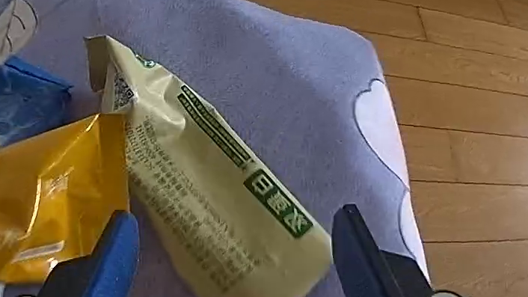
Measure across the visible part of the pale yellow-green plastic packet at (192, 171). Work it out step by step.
Actual span ~ 4.2 cm
Endpoints: (145, 215), (236, 133)
Span in the image = sqrt((236 - 145)**2 + (215 - 133)**2) = 122 px
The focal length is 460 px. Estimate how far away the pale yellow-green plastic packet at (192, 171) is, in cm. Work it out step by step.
Depth = focal length * actual span / span in the image = 460 * 4.2 / 122 = 15.8 cm
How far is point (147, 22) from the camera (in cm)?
22.1
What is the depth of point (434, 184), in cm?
80.9
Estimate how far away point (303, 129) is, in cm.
19.3
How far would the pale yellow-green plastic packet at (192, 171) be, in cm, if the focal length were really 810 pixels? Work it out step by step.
Depth = focal length * actual span / span in the image = 810 * 4.2 / 122 = 27.9 cm
